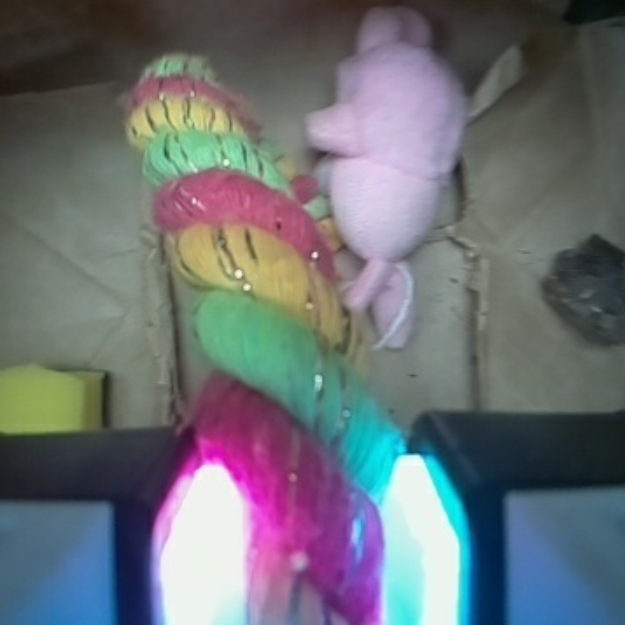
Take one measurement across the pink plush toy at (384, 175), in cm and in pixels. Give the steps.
Actual span ≈ 3.9 cm
Opposite edges: (321, 158), (443, 191)
Apparent span = √((443 - 321)² + (191 - 158)²) = 126 px
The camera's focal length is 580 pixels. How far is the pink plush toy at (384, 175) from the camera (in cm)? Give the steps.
Depth = focal length · actual span / apparent span = 580 · 3.9 / 126 = 18.0 cm
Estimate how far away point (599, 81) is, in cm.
19.6
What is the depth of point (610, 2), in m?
0.193
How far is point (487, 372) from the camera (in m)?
0.196
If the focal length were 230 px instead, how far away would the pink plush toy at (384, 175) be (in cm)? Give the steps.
Depth = focal length · actual span / apparent span = 230 · 3.9 / 126 = 7.1 cm
